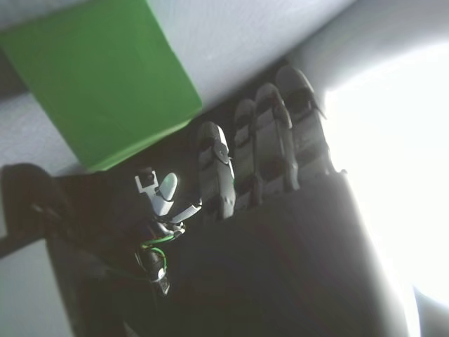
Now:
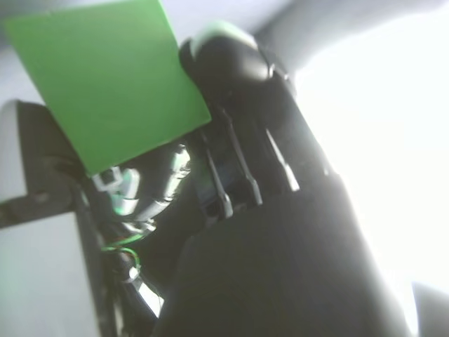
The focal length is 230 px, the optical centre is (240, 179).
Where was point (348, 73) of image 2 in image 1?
[379, 92]
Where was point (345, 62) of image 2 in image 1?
[377, 81]
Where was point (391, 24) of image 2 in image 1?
[423, 48]
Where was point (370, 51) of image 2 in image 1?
[402, 72]
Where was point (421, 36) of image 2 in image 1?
out of view
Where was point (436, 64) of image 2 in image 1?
out of view
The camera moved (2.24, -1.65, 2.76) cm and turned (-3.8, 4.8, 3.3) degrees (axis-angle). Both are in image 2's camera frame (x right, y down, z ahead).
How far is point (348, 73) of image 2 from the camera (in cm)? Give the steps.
Same point in image 1: (379, 92)
Lens distortion: small
With the camera's turn undone = (379, 92) rotated by (3.8, -4.8, -3.3) degrees = (352, 71)
Parallax in x = 352 − 348 = 4 px, too small to triangulate
Estimated depth ≈ 42.4 cm
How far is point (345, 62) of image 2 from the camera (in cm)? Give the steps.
Same point in image 1: (377, 81)
Lens distortion: small
With the camera's turn undone = (377, 81) rotated by (3.8, -4.8, -3.3) degrees = (350, 60)
Parallax in x = 350 − 345 = 5 px, too small to triangulate
Estimated depth ≈ 41.5 cm
